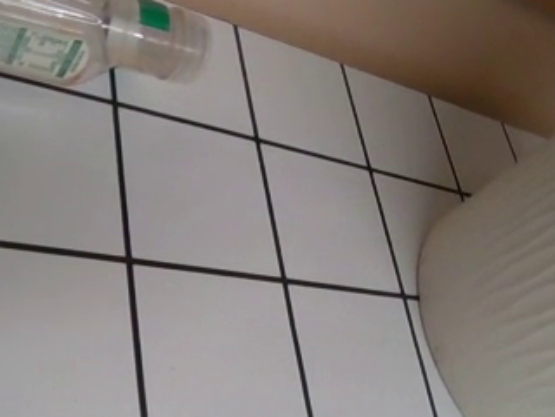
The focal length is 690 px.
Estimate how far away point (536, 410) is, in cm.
39.7
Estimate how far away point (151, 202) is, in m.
0.38
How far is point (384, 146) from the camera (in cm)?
51.8
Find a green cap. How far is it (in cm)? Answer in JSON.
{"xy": [155, 30], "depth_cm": 36.6}
